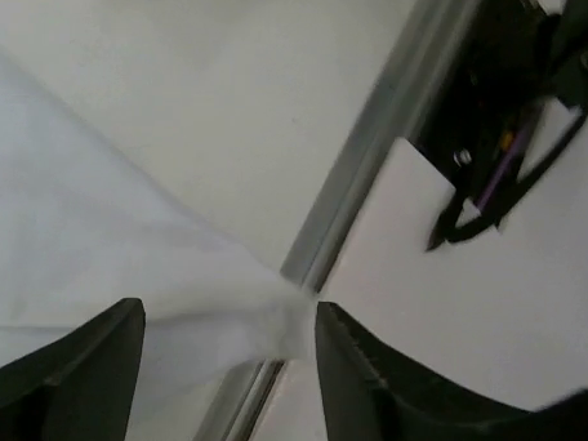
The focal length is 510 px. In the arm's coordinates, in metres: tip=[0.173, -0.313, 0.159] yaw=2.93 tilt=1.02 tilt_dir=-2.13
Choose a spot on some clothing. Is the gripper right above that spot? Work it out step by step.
Clothing: pixel (38, 226)
Spot straight below the gripper: (112, 296)
Error right in the picture ≈ -0.040 m
Error up in the picture ≈ 0.037 m
Picture right, in the arm's axes = (cos(yaw), sin(yaw)) = (cos(2.93), sin(2.93)) = (-0.978, 0.210)
Picture up, in the arm's axes = (-sin(yaw), cos(yaw)) = (-0.210, -0.978)
Move = error right × picture right + error up × picture up = -0.040 × (-0.978, 0.210) + 0.037 × (-0.210, -0.978) = (0.031, -0.045) m
Target = tip + move = (0.173, -0.313) + (0.031, -0.045) = (0.204, -0.358) m
Length of the move = √(0.031² + (-0.045)²) = 0.055 m
Lined up (within 0.02 m)? 0.055 ≥ 0.02, so no
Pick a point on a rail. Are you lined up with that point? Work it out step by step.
Rail: pixel (359, 187)
Spot straight below the gripper: (112, 296)
Error right in the picture ≈ 0.169 m
Error up in the picture ≈ 0.073 m
Picture right, in the arm's axes = (cos(yaw), sin(yaw)) = (cos(2.93), sin(2.93)) = (-0.978, 0.210)
Picture up, in the arm's axes = (-sin(yaw), cos(yaw)) = (-0.210, -0.978)
Move = error right × picture right + error up × picture up = 0.169 × (-0.978, 0.210) + 0.073 × (-0.210, -0.978) = (-0.181, -0.036) m
Target = tip + move = (0.173, -0.313) + (-0.181, -0.036) = (-0.008, -0.349) m
Length of the move = √((-0.181)² + (-0.036)²) = 0.185 m
Lined up (within 0.02 m)? 0.185 ≥ 0.02, so no
